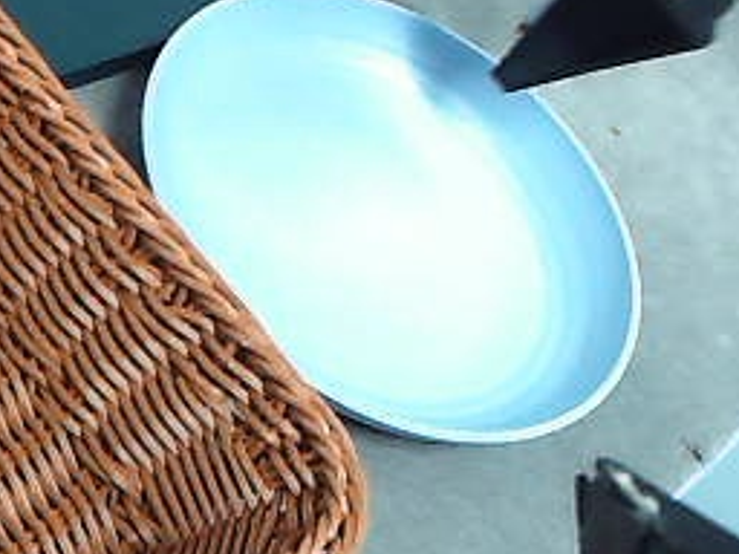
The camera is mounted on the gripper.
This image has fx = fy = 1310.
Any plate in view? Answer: Yep.
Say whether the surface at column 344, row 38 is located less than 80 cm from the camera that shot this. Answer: Yep.
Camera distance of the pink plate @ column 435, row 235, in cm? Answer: No pink plate in this image.
